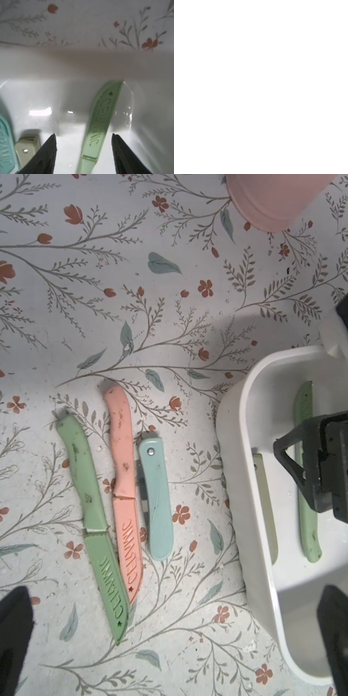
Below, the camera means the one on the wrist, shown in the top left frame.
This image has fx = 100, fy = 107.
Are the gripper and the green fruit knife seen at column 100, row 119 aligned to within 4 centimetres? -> Yes
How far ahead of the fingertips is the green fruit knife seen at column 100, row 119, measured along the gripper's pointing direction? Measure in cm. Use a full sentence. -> The forward distance from the fingertips along the tool axis to the green fruit knife seen at column 100, row 119 is 0.7 centimetres.
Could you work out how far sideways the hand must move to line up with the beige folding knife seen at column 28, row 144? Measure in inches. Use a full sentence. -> Centering the tool tip on the beige folding knife seen at column 28, row 144 calls for a sideways translation of 2.1 inches left.
